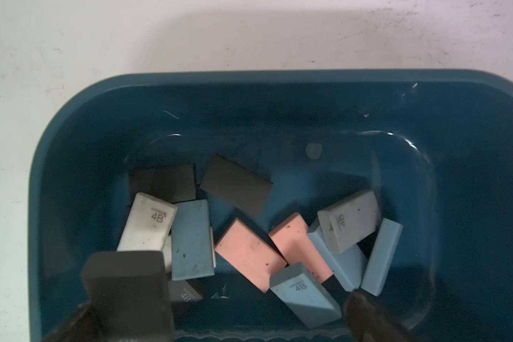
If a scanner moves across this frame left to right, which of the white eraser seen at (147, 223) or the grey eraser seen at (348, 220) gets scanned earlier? the white eraser
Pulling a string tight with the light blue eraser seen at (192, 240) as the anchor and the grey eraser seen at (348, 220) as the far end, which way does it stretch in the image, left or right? right
